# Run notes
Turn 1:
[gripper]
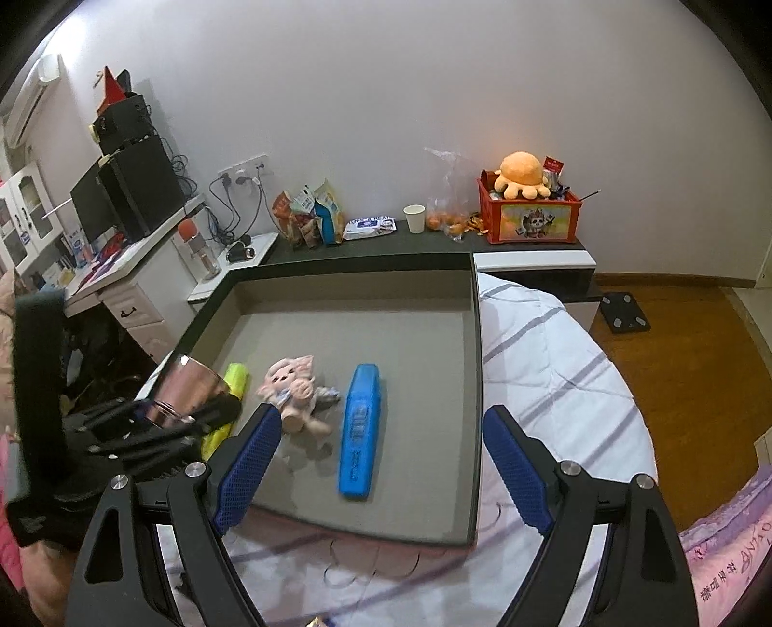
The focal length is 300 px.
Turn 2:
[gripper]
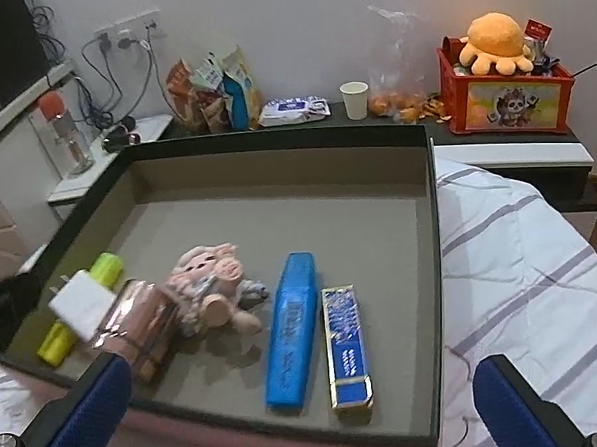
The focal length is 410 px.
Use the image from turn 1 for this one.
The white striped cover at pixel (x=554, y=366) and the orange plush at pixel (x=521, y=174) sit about 794 millimetres from each other.
